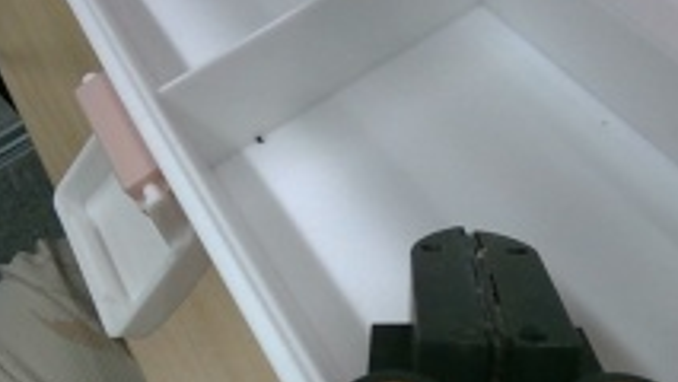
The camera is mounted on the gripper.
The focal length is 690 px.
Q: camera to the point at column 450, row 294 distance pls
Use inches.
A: 3.3 in from the camera.
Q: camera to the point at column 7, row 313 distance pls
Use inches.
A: 14.7 in from the camera.
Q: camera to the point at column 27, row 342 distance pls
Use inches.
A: 14.1 in from the camera.
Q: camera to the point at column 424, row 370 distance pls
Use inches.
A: 3.0 in from the camera.
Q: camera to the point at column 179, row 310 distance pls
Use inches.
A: 10.2 in from the camera.
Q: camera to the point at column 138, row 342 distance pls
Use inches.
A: 10.1 in from the camera.
